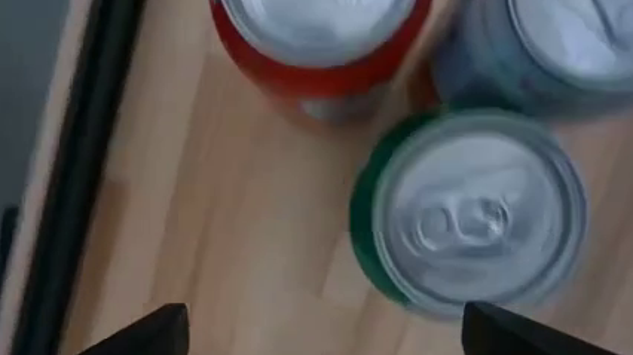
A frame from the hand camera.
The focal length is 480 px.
1. Would rotating the camera to the left push the silver-white can at (568, 42) further from the centre of view?
Options: no | yes
yes
2. Which side edge of the image does the silver-and-red can at (318, 27) fail to be nearer to than the green can at (470, 210), right or left?
Options: left | right
right
3. In a horizontally flipped copy of this photo, which side would the silver-and-red can at (318, 27) be on compared with the green can at (470, 210), left or right?
Options: left | right
right
